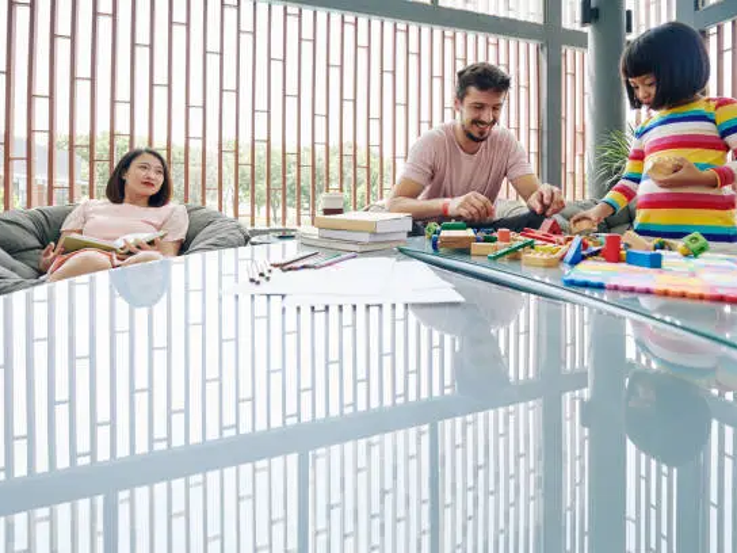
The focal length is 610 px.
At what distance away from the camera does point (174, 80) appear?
14.6ft

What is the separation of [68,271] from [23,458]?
7.17 feet

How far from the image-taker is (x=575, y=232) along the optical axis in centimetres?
145

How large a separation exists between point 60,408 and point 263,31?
15.7 ft

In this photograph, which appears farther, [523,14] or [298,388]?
[523,14]

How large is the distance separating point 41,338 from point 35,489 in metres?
0.32

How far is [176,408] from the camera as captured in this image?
1.20 feet

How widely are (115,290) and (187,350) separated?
0.38 metres

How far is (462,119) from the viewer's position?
95.9 inches

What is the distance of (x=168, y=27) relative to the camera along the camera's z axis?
445 cm

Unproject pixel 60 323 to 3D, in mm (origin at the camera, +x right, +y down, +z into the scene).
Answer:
(-305, 46, 609)

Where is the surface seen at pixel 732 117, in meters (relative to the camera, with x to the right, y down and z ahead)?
(0.90, -0.39, 1.49)

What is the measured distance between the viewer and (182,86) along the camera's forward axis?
4481 mm

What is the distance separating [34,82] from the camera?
4.15 metres

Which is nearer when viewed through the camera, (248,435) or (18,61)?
(248,435)

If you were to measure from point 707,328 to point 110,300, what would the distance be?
2.15 ft

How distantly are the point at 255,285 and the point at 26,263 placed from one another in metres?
2.40

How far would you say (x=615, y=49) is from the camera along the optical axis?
4.55 metres

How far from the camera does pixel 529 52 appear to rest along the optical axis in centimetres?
558

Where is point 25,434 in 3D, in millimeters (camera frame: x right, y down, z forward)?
(-180, 83, 323)

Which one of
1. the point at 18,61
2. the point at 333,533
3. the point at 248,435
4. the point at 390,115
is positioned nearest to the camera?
the point at 333,533

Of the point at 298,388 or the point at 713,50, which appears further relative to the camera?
the point at 713,50

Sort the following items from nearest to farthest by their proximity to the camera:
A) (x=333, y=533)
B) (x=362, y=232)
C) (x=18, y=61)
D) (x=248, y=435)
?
(x=333, y=533), (x=248, y=435), (x=362, y=232), (x=18, y=61)
